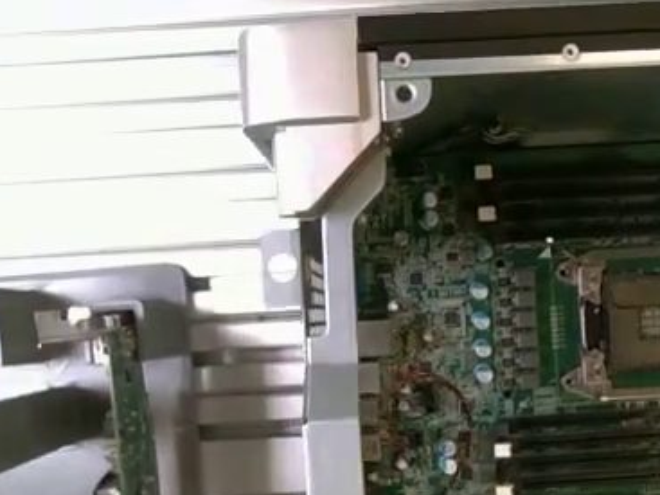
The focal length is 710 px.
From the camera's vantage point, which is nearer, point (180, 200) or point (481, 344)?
point (481, 344)

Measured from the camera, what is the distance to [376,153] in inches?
8.97

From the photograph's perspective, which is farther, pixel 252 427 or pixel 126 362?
pixel 252 427

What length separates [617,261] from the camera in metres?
0.354

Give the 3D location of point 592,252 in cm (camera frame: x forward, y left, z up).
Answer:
(35.4, -13.4, -0.3)

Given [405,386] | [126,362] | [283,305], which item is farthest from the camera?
[405,386]

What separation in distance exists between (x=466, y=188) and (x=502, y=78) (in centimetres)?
13.9

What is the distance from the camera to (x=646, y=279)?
351 mm

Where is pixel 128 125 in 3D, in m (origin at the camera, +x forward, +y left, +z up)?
(0.394, 0.106, 0.064)

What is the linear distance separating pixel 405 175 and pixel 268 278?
0.154 metres

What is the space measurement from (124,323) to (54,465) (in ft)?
0.326

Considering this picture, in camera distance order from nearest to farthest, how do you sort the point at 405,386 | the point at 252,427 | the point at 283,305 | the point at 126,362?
the point at 283,305 → the point at 126,362 → the point at 405,386 → the point at 252,427

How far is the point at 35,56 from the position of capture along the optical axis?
1.316ft

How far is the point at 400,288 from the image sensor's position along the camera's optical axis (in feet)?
1.185

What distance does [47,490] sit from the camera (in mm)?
368

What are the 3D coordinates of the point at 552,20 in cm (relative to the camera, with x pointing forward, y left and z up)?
(21.3, -6.7, 6.7)

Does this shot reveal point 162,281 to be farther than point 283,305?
Yes

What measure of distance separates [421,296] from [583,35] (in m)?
0.173

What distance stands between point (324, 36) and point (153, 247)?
20.2 centimetres

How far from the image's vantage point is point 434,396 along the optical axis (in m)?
0.353

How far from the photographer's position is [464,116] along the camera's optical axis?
28.7 cm

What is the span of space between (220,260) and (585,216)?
19.1 cm

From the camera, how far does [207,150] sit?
389mm
